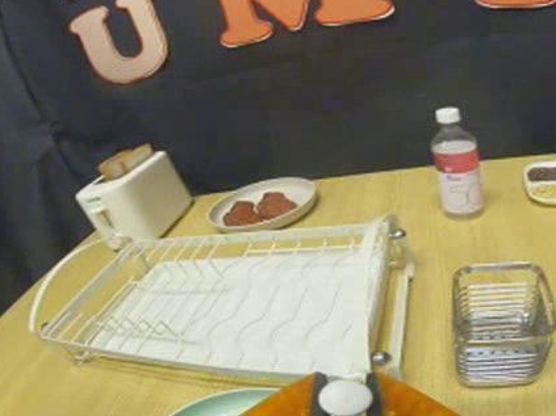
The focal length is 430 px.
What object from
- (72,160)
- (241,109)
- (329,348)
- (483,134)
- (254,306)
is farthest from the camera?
(72,160)

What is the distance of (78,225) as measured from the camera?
46.03 inches

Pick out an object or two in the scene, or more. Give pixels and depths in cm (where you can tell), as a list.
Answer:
- white spoon (345,395)
- white dish rack (230,301): 55.6 cm

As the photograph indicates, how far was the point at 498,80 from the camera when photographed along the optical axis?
0.670 meters

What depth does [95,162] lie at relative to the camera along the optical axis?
3.721ft

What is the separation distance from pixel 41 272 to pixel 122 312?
0.719m

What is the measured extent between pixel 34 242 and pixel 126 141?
447 millimetres

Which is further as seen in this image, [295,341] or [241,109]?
[241,109]

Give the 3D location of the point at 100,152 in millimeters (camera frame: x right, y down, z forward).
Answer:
(-495, -179, 1122)

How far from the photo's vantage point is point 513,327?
350mm

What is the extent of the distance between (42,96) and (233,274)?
910 millimetres

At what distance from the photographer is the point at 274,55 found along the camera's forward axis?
31.74 inches

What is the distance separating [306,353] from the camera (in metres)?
0.430

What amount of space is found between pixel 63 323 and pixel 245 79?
62.7cm

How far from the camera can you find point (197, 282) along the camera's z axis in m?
0.622

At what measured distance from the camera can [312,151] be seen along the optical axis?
88.8cm

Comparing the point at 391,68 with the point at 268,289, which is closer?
the point at 268,289

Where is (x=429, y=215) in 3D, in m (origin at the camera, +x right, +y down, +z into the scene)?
(0.222, 0.012, 0.608)
